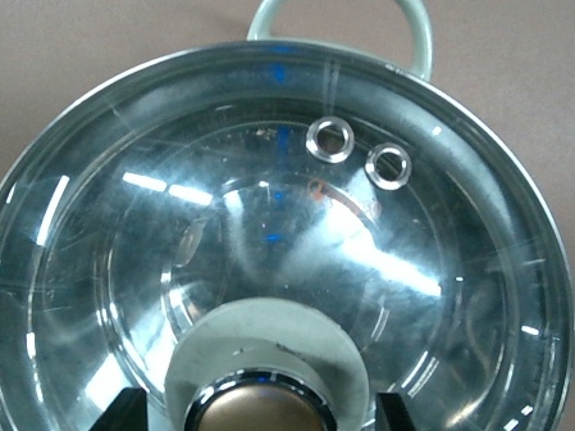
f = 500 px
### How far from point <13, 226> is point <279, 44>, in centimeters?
Around 12 cm

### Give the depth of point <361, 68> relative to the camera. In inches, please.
Around 7 in

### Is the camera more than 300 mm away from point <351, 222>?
No

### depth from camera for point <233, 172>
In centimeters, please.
Around 22 cm

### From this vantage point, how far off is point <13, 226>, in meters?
Around 0.19 m

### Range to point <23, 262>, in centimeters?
Around 20 cm

